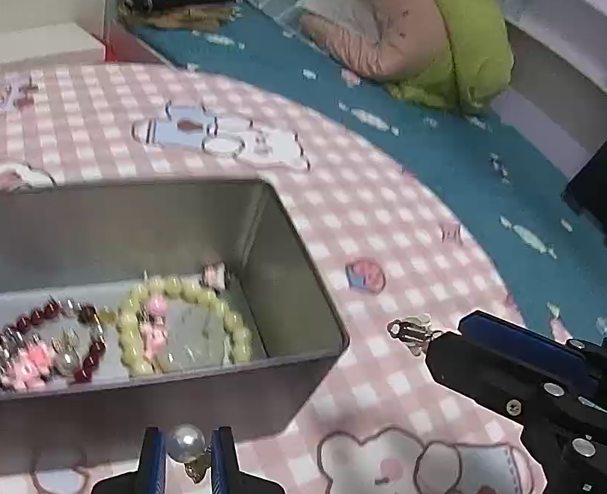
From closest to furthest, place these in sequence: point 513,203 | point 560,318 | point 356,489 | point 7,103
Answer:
point 356,489 < point 7,103 < point 560,318 < point 513,203

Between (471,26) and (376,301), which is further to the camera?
(471,26)

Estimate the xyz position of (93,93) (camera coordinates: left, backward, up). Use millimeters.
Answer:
(173, -358, 140)

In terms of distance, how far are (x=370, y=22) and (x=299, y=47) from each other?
0.26 m

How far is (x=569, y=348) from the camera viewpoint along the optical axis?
152 mm

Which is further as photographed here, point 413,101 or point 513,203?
point 413,101

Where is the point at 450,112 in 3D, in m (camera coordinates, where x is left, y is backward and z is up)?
(-0.521, -1.508, 0.471)

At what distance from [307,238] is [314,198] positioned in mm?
45

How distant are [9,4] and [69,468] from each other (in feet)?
5.06

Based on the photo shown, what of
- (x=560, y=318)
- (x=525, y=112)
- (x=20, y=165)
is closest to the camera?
(x=20, y=165)

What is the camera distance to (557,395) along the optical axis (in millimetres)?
115

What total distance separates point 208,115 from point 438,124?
115.3 centimetres

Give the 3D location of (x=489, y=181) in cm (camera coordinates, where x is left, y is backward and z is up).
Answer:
(-51.6, -120.0, 19.3)

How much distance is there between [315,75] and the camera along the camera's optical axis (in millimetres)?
1317

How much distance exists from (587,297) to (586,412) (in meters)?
1.08

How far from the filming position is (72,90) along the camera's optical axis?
0.35m

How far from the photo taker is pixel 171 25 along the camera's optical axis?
1.28 meters

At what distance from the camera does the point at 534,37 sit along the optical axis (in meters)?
1.40

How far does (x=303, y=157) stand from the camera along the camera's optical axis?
1.219ft

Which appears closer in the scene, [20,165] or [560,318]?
[20,165]

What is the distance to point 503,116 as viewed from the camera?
1.70m

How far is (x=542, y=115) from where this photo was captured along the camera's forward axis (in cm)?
156.9

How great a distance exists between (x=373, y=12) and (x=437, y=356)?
1494 mm
